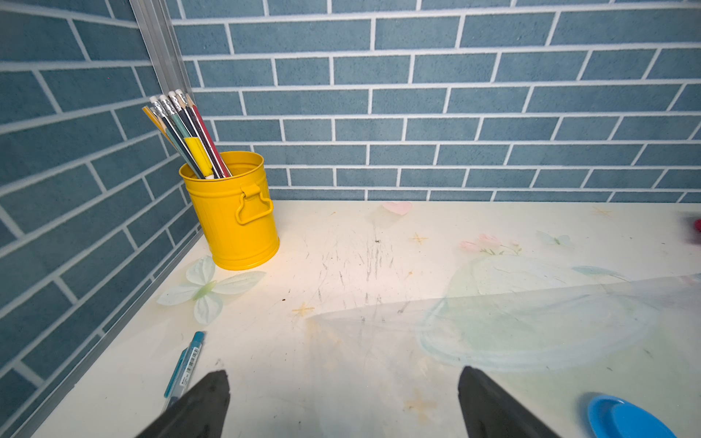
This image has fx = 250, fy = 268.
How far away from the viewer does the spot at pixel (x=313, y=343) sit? It's 24.7 centimetres away.
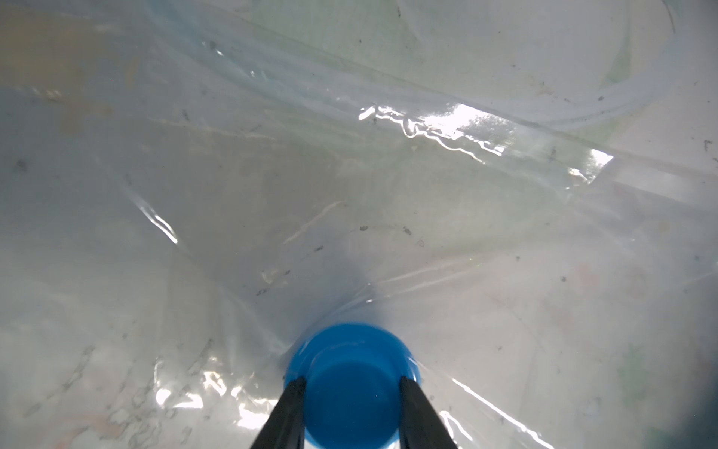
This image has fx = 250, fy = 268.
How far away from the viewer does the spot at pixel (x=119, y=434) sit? It's 10.2 centimetres away.
